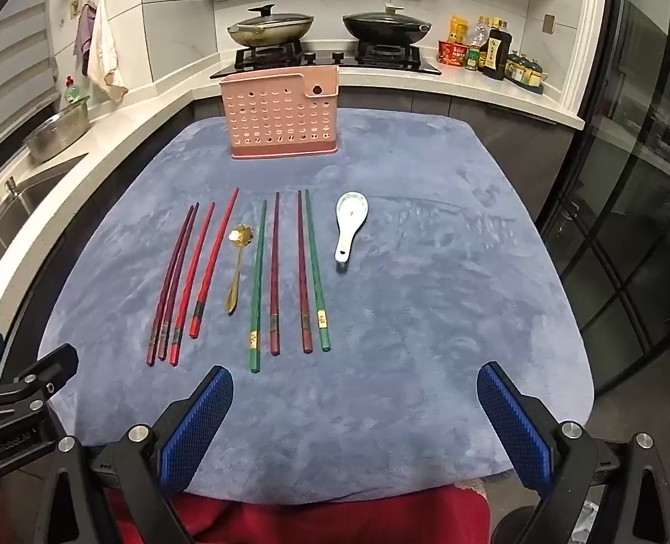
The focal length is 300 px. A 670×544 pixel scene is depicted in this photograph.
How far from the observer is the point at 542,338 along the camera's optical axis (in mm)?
255

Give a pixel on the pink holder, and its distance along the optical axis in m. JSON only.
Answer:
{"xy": [282, 118], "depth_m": 0.433}

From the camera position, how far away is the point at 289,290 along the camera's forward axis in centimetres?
30.5

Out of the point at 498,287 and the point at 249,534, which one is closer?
the point at 249,534

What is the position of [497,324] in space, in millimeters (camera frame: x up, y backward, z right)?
(-52, -270, 163)

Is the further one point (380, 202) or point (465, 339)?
point (380, 202)

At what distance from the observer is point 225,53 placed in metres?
1.095

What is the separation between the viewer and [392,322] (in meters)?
0.277

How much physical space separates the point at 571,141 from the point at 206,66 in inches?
59.31

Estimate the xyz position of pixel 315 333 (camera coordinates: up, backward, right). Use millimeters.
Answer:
(-56, -273, -18)

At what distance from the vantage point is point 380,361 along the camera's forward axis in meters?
0.252

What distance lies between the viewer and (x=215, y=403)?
0.314 ft

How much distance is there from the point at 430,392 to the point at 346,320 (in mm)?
101

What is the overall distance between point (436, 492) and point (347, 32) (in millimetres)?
1525

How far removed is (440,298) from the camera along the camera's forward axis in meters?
0.293

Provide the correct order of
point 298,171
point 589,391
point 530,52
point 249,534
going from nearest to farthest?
point 249,534
point 589,391
point 298,171
point 530,52

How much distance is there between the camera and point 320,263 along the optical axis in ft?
1.076

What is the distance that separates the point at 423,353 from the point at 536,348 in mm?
125
